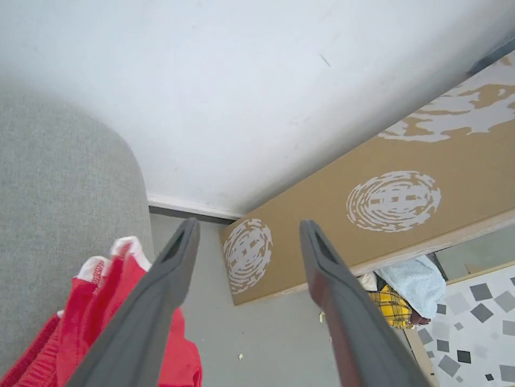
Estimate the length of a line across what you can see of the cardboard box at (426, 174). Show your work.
Real span ≈ 24.3 cm
Edge pixels: (395, 123), (465, 238)
Apparent span = √((465 - 395)² + (238 - 123)²) = 135 px
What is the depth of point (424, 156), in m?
0.471
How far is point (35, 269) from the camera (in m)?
0.211
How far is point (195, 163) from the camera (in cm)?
59.8
